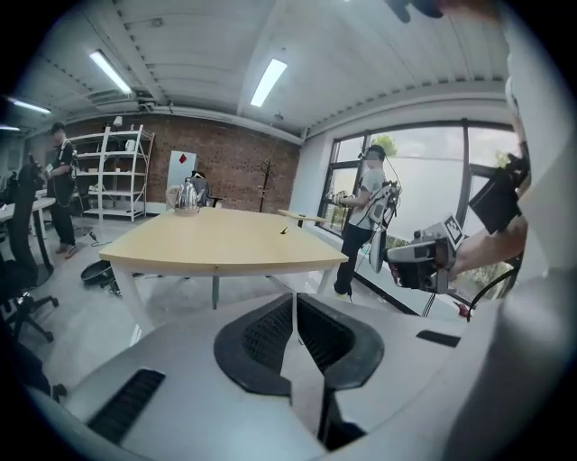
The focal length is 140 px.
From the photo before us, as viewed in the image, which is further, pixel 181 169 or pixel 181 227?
pixel 181 169

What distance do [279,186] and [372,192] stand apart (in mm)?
2831

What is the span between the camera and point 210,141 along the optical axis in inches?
98.39

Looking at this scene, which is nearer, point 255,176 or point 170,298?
point 170,298

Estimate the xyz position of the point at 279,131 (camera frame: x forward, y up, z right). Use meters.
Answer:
(2.797, 2.339, -0.246)

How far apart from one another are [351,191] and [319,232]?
3.298 feet

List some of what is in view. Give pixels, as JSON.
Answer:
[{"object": "handle", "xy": [214, 291]}]

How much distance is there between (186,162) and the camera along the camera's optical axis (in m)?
2.023

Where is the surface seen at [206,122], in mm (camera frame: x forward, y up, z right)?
(2316, 2451, -1889)

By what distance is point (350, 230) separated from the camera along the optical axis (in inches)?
47.67

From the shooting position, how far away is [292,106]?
2.192 m

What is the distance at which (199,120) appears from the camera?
2222 millimetres

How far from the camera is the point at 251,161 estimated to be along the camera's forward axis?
3.040 meters

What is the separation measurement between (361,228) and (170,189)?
4.691ft

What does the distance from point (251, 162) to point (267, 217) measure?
2538 mm

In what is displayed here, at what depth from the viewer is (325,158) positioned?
276.9 centimetres

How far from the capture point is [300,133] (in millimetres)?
3301

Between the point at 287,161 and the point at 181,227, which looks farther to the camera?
the point at 287,161
